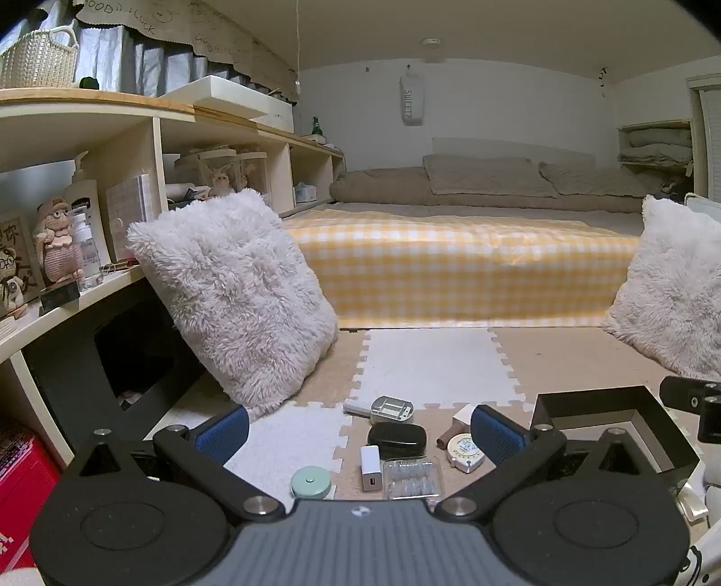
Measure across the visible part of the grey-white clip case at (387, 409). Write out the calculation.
Physical size ~ 6.5 cm
Opposite edges: (370, 410), (413, 408)
Size in pixels = sqrt((413 - 370)**2 + (410 - 408)**2) = 43 px
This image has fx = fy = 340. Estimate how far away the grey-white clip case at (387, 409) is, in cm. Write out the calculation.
Distance from the camera = focal length * physical size / size in pixels = 340 * 6.5 / 43 = 51.4 cm
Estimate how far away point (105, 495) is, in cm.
5.0
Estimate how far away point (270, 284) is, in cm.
54.3
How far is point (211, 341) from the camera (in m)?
0.459
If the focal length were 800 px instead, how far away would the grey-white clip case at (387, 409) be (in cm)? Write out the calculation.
Distance from the camera = focal length * physical size / size in pixels = 800 * 6.5 / 43 = 120.9 cm
